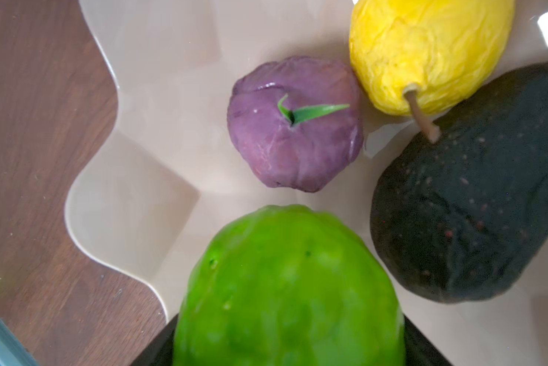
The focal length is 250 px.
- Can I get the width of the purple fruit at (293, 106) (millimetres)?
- 54 millimetres
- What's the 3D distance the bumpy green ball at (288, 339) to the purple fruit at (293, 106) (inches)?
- 2.7 inches
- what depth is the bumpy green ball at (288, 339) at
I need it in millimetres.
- 60 millimetres
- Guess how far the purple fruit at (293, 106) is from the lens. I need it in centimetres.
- 9.1 centimetres
